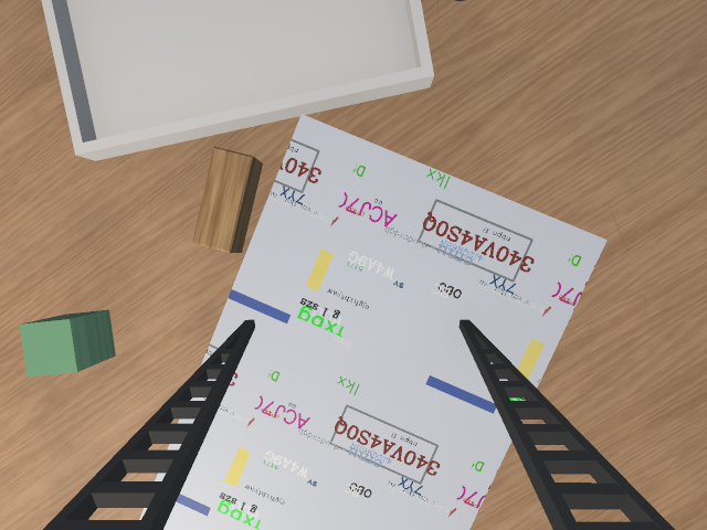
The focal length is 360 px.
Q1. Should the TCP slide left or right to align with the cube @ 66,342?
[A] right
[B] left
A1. [B]

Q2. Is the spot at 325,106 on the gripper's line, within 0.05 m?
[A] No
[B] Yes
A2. [A]

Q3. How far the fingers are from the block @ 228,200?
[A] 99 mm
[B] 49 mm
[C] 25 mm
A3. [A]

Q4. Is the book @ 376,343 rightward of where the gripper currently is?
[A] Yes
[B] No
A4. [A]

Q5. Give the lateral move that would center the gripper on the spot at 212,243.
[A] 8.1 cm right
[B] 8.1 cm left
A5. [B]

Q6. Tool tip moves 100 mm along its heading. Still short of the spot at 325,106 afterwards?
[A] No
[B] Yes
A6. [A]

